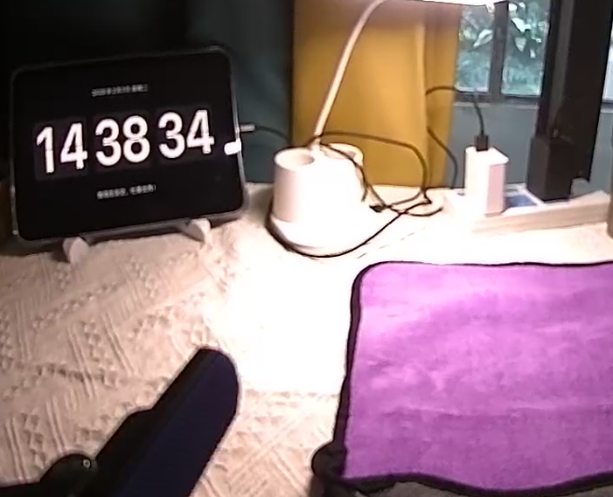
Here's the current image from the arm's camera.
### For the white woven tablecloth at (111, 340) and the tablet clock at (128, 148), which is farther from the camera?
the tablet clock

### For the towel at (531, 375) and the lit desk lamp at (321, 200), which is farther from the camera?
the lit desk lamp

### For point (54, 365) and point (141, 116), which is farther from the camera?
point (141, 116)

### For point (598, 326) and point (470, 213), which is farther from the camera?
point (470, 213)

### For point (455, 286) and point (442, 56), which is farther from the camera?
point (442, 56)

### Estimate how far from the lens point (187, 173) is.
0.529 meters

